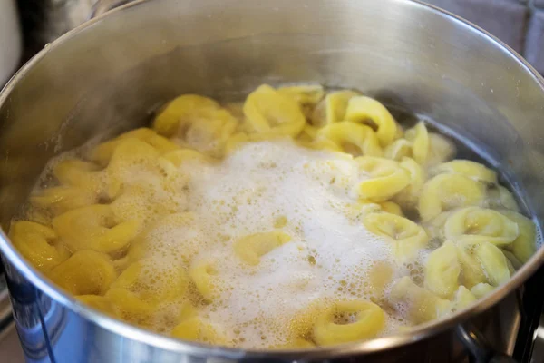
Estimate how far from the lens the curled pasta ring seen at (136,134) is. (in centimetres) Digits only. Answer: 44
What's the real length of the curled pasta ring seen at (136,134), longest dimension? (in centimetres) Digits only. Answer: 4
